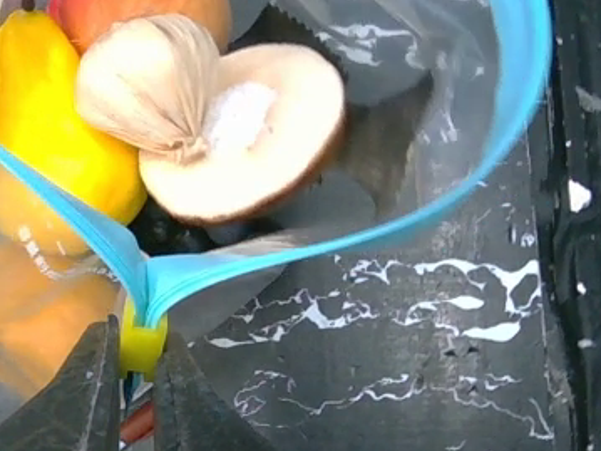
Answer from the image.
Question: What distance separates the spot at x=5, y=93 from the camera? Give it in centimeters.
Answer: 20.8 cm

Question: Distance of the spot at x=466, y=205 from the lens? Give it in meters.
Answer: 0.386 m

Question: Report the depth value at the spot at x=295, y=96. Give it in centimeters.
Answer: 22.8 cm

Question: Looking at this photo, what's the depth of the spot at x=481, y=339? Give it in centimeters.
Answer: 37.3 cm

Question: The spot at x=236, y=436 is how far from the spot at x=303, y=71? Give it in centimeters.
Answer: 15.7 cm

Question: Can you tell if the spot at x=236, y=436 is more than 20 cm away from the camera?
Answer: no

